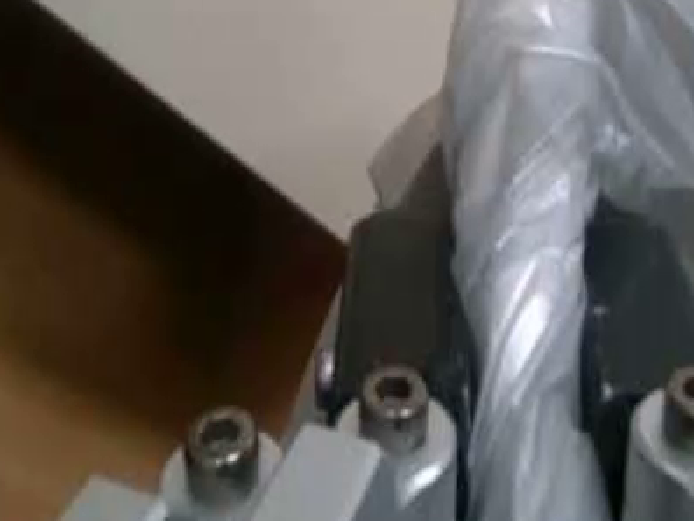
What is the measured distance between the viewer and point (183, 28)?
26.5 centimetres

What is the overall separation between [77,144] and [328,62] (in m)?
0.340

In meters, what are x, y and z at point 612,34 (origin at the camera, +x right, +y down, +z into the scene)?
(0.040, -0.026, 0.125)

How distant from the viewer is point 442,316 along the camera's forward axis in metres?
0.112

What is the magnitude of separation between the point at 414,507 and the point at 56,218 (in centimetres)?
47.0

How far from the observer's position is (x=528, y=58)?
0.121 meters

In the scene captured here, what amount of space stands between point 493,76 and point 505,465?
1.70 inches

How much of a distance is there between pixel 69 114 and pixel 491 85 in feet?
1.639

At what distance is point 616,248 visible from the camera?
0.119m

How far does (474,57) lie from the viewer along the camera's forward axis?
125 mm

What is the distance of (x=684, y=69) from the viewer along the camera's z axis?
128 mm

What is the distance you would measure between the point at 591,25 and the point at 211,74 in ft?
0.558

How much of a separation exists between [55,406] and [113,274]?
0.086 metres

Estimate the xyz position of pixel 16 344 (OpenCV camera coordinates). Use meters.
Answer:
(-0.171, 0.032, 0.466)

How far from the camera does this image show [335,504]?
81mm

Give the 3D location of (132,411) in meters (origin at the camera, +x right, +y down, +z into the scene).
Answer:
(-0.117, 0.061, 0.488)

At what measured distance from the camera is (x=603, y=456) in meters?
0.102

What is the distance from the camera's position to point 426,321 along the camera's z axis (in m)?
0.110

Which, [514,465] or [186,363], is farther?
[186,363]
